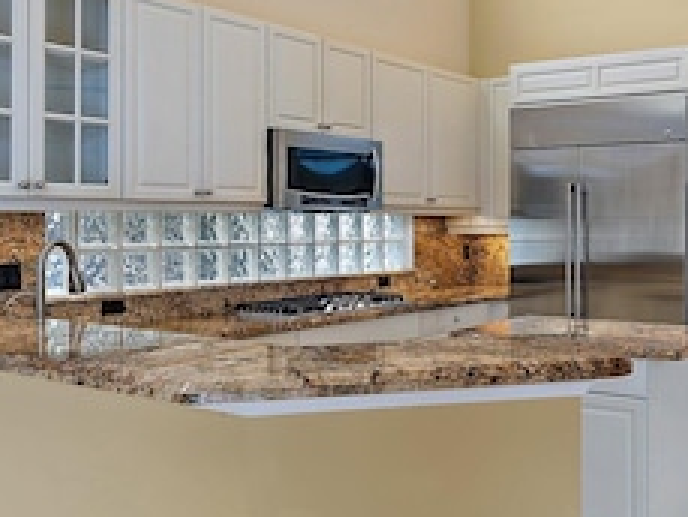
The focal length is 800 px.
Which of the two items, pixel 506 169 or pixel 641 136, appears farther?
pixel 506 169

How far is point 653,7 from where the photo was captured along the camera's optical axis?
487 cm

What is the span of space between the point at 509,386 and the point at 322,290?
3.34 metres

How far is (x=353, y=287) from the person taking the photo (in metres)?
5.13

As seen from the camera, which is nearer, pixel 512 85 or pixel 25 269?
pixel 25 269

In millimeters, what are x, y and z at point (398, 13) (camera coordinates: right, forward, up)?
(396, 5382, 1629)

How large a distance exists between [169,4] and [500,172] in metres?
2.25

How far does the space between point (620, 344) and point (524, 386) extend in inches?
30.5

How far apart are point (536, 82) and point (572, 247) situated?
1.10m

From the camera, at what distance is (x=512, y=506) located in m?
1.79

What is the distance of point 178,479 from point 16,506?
27.7 inches

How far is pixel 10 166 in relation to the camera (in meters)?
3.46

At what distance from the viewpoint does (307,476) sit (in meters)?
1.75

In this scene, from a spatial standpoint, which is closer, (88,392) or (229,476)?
(229,476)

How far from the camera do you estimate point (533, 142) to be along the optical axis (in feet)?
16.0

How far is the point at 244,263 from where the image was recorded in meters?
4.70

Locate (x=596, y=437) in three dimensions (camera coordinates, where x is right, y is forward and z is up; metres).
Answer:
(0.97, 2.97, -0.69)

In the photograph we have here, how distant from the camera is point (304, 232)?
196 inches

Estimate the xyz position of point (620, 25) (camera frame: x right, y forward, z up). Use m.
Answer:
(1.84, 5.03, 1.56)

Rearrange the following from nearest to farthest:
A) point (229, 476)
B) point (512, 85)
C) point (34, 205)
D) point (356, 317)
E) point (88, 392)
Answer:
point (229, 476)
point (88, 392)
point (34, 205)
point (356, 317)
point (512, 85)

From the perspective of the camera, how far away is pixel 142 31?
3786 millimetres

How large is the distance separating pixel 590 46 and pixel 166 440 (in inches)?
167

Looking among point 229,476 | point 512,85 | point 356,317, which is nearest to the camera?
point 229,476
